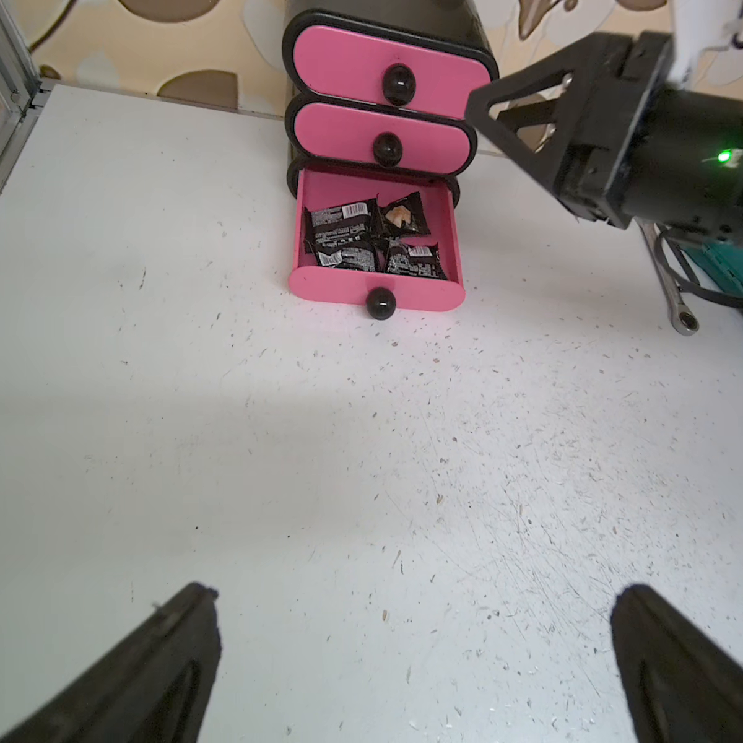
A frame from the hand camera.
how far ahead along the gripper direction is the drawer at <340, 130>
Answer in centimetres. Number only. 39.9
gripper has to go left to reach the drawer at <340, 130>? yes
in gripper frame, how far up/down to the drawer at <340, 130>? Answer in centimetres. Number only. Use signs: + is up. 9.9
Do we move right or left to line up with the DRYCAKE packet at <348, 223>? left
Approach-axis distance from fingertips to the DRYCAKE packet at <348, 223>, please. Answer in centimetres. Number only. 39.0
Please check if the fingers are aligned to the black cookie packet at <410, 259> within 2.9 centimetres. yes
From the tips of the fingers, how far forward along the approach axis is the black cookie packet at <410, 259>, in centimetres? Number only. 38.3
